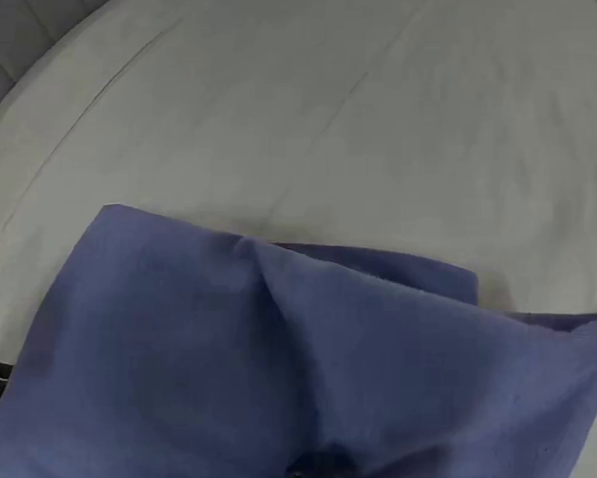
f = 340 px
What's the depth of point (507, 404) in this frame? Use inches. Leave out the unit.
3.8
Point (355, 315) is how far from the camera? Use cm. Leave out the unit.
12.4
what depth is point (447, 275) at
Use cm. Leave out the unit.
12.9
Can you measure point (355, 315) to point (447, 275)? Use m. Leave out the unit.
0.042
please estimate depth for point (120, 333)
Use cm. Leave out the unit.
15.7
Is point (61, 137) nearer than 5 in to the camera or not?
No
